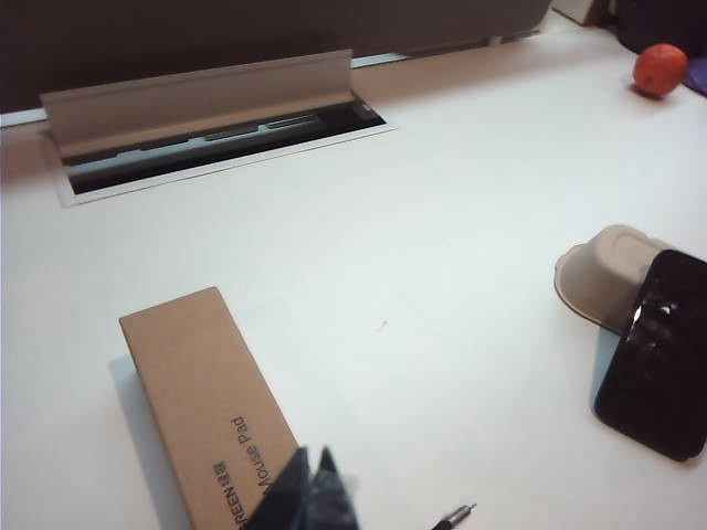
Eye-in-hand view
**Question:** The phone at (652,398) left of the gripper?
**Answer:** no

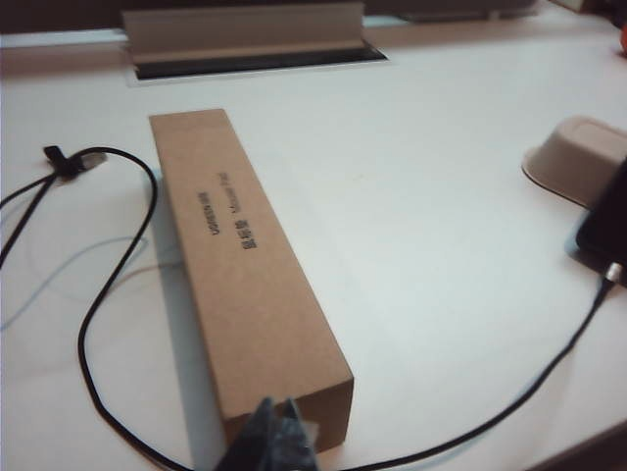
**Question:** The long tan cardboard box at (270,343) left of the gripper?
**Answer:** yes

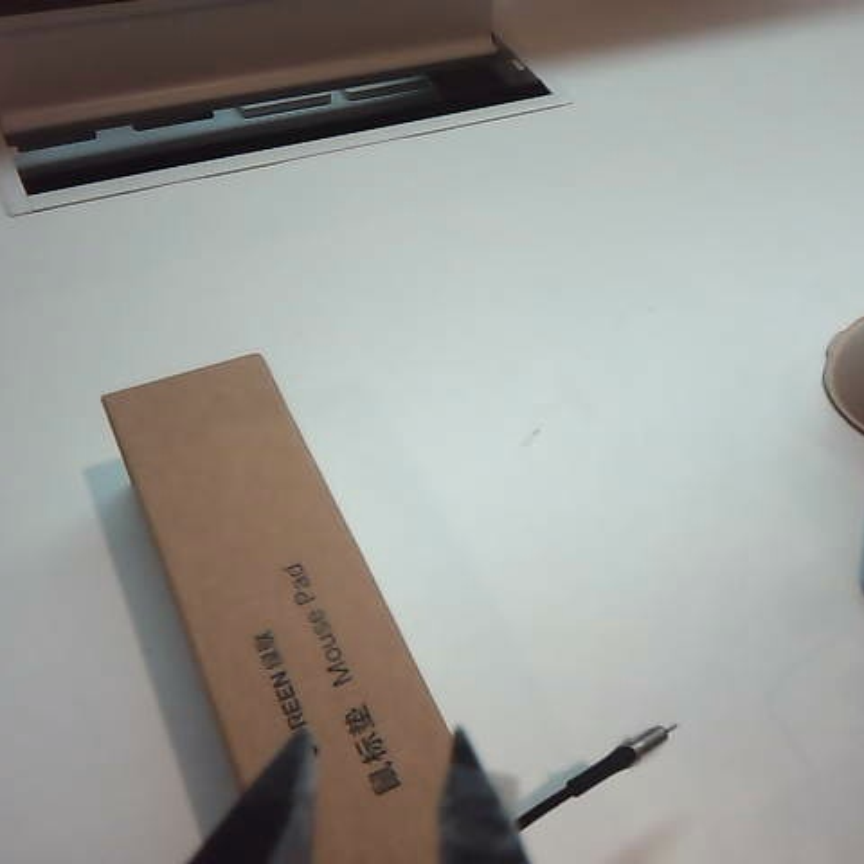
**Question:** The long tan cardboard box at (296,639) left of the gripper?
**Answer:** yes

